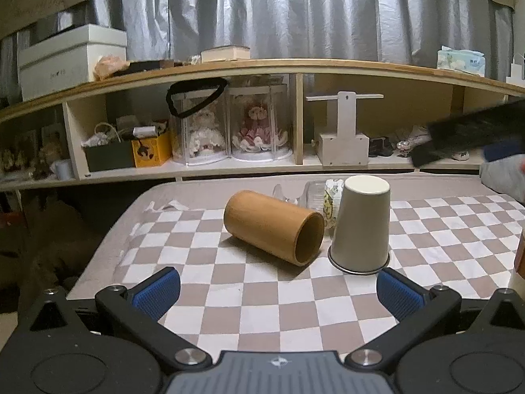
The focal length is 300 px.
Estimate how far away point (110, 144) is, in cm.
80.0
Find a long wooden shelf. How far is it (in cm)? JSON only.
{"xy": [299, 66], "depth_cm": 69.3}
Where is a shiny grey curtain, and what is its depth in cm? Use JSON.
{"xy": [299, 16], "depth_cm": 91.1}
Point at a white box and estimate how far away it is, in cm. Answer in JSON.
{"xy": [71, 58], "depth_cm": 62.9}
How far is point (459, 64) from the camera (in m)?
0.80
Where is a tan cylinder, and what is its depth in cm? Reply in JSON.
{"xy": [273, 225], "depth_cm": 35.2}
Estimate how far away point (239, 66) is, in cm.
68.7
